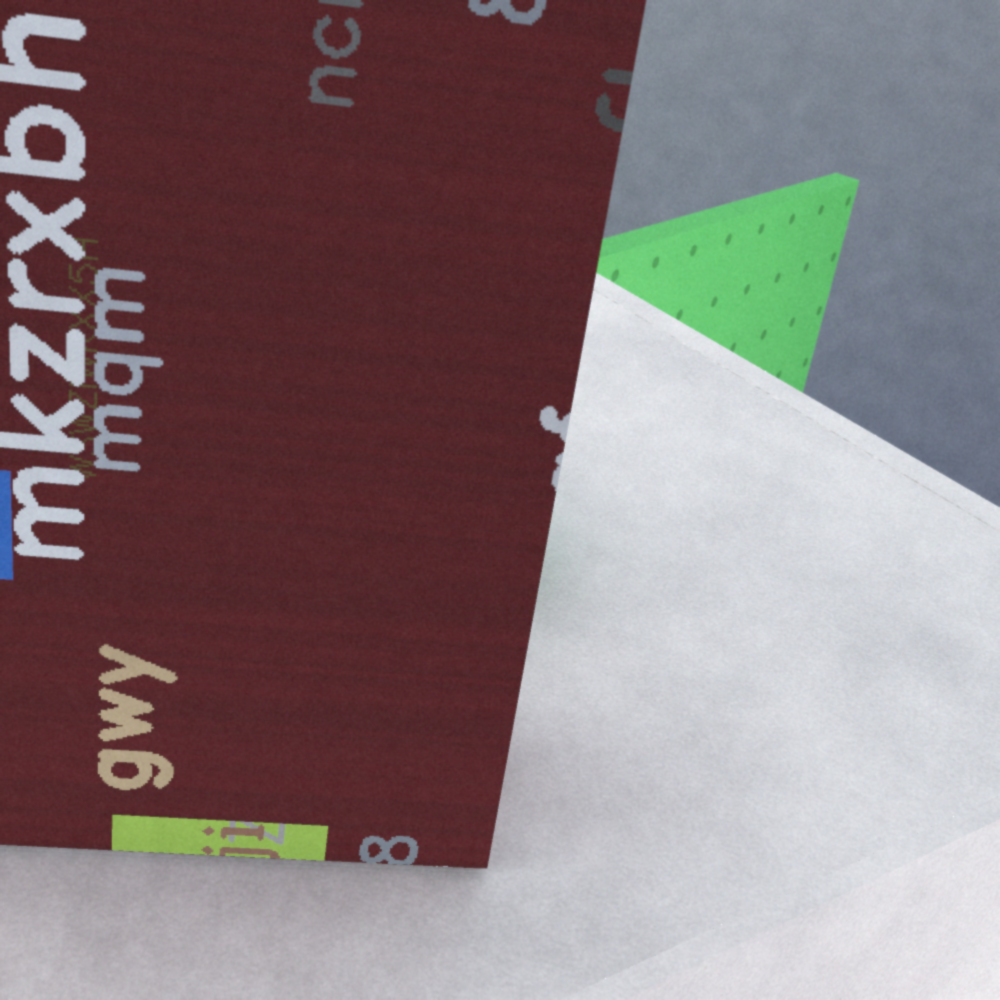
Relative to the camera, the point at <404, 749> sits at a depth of 19.2 centimeters.
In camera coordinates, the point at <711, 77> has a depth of 258.9 centimeters.
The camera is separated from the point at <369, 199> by 15.5 centimeters.
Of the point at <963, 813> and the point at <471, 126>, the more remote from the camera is the point at <963, 813>.
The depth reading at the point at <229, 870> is 19.8 centimeters.
